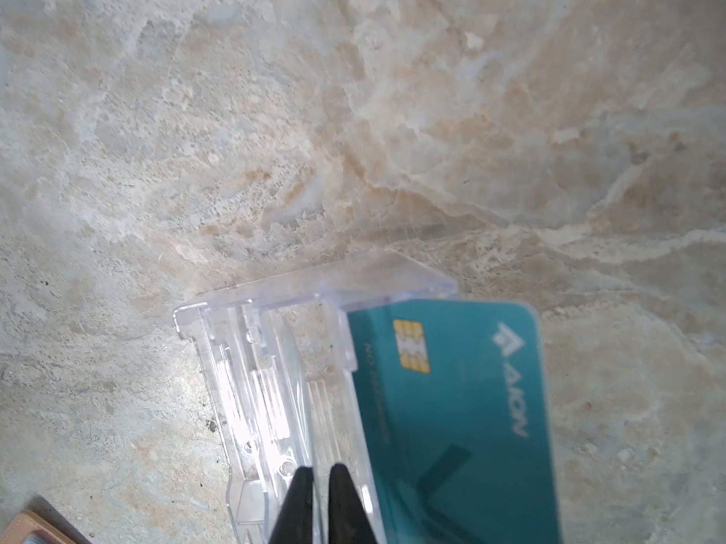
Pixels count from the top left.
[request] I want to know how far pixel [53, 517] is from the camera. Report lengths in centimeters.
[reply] around 17.4 cm
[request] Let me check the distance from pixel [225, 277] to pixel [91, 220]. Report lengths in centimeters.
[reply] around 7.5 cm
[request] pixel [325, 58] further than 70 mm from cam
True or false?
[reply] true
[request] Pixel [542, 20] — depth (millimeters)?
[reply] around 157 mm
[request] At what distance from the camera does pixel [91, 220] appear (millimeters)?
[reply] around 156 mm
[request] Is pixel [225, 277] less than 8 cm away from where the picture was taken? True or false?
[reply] false
